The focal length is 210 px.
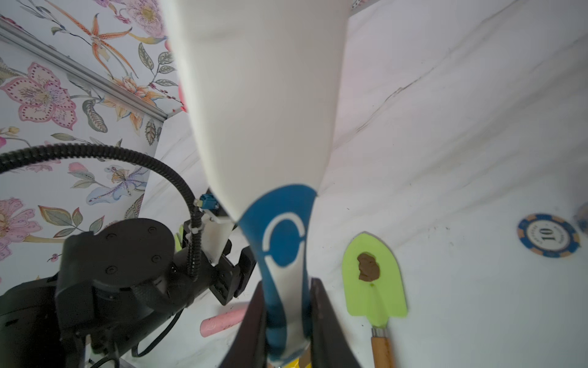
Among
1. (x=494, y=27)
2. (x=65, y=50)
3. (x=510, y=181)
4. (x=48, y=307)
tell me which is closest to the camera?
(x=48, y=307)

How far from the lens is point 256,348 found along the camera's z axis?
6.1cm

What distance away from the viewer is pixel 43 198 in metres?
0.567

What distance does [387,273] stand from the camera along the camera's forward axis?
0.886ft

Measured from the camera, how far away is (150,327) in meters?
0.195

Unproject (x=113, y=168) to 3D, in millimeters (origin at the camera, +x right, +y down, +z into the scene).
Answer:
(-598, -25, 707)

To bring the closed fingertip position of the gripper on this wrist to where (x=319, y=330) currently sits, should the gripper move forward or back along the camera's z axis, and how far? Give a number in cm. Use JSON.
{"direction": "back", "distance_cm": 2.7}

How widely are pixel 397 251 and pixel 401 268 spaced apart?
0.066ft

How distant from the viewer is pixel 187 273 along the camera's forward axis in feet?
0.719

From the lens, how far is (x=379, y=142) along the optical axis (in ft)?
1.087

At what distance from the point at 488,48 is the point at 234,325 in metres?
0.559

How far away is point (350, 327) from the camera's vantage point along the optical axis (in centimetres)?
27.8

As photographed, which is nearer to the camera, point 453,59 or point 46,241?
point 453,59

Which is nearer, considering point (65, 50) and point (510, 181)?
point (510, 181)

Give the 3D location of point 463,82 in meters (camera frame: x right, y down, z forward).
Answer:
(0.253, -0.124, 0.293)

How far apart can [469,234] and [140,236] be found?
34.1 centimetres

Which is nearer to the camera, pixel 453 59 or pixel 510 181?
pixel 510 181

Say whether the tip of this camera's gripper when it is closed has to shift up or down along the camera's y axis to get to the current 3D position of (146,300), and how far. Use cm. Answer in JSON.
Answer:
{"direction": "down", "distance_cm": 3.7}

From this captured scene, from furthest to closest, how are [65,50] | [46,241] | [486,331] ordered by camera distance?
[65,50] → [46,241] → [486,331]

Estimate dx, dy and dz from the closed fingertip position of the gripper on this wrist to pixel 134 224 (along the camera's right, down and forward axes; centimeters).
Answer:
(-12.5, -1.4, 7.3)

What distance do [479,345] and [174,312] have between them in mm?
310

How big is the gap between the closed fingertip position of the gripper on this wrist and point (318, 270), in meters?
0.250

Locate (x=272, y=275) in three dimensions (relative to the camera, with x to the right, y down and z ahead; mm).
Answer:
(-5, 29, 64)

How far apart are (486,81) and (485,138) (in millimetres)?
80

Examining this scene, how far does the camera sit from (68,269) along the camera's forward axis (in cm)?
13.4

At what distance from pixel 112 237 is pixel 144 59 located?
2.231ft

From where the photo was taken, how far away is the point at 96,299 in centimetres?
14.7
